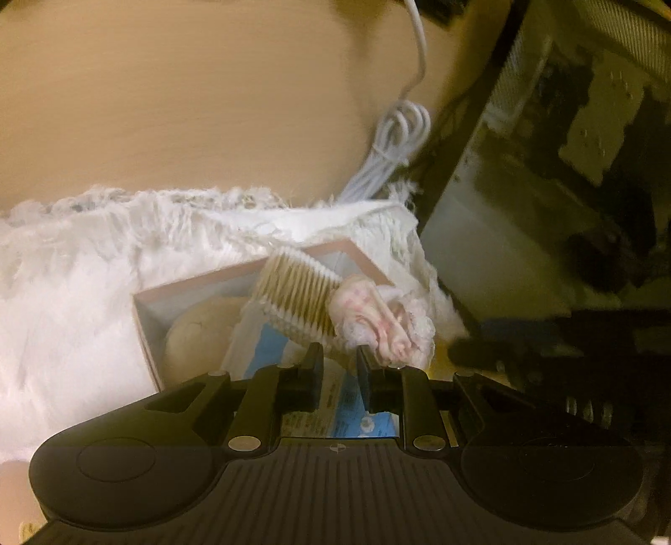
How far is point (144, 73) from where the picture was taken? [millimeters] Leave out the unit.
159
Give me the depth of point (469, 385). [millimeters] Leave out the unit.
84
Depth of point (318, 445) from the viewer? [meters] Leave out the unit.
0.060
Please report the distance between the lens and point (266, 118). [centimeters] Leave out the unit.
24.9
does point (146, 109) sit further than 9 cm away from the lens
yes
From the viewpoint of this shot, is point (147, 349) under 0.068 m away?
no
